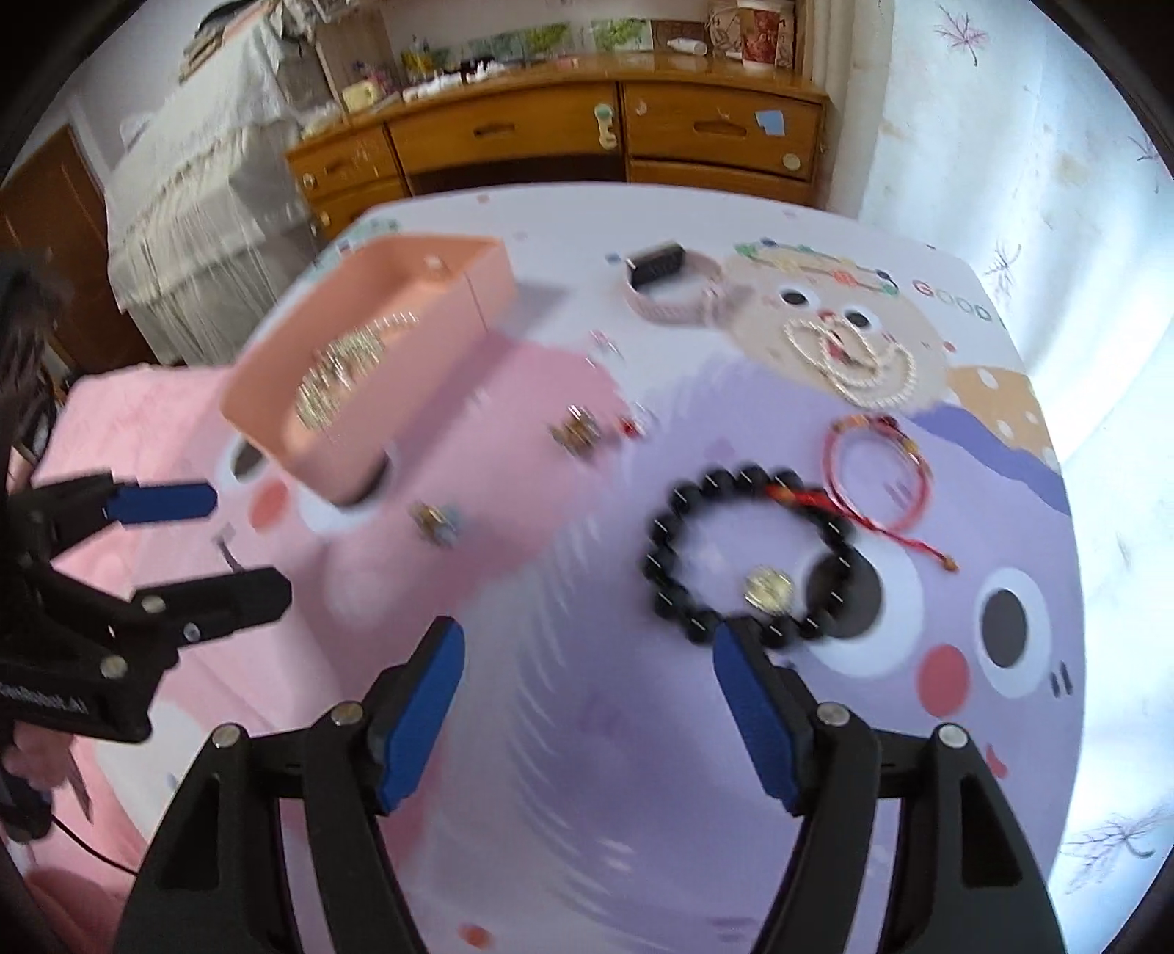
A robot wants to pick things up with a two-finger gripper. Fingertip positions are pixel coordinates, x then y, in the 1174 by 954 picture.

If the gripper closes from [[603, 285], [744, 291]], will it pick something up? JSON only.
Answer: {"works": true}

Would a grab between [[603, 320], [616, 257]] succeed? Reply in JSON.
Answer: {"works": false, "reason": "slips"}

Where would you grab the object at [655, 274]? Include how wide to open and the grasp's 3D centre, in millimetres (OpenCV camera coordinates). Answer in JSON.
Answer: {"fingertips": [[609, 287], [739, 294]], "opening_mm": 81, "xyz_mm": [52, -133, 251]}

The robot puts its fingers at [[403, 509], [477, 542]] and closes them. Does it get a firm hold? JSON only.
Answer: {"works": true}

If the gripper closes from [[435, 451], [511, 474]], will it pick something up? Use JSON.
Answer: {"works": false, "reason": "misses"}

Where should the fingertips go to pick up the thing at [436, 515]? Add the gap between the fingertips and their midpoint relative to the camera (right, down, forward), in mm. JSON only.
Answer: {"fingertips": [[433, 558], [442, 493]], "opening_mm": 32, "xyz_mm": [-69, 9, 198]}

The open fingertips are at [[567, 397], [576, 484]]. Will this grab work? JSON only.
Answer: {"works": true}

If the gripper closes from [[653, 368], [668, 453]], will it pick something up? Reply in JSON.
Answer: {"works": false, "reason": "misses"}

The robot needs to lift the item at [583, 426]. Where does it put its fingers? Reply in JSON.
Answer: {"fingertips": [[528, 441], [627, 432]]}

